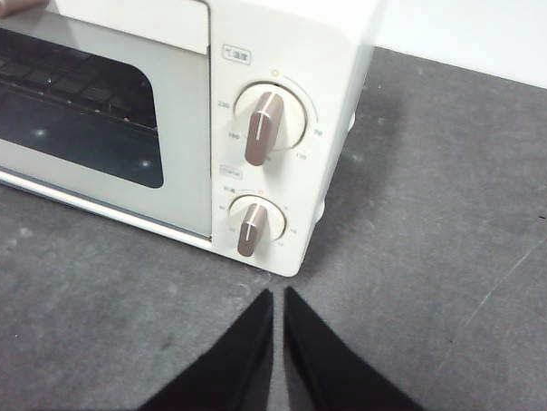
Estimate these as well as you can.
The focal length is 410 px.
- Estimate the true distance between point (x=541, y=337) and point (x=302, y=41). Give it in meters.
- About 0.287 m.
- Estimate the true distance between point (x=396, y=91) and point (x=39, y=231). Give it in meters.
- About 0.437 m.
- Estimate the true distance between point (x=196, y=220) and point (x=443, y=38). Give it in meters.
- About 0.493 m.
- Need depth of point (x=196, y=220) from the camera. Give it in meters.
- About 0.277 m.
